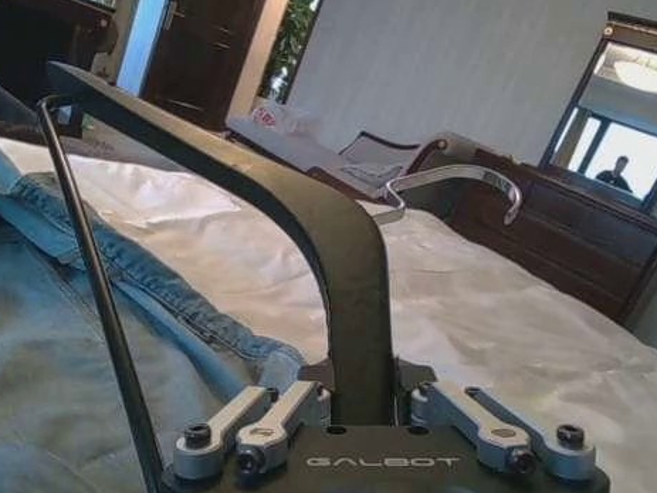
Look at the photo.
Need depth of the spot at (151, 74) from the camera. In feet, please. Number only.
16.0

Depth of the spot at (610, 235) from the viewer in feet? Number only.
9.2

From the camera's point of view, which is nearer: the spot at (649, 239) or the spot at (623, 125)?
spot at (649, 239)

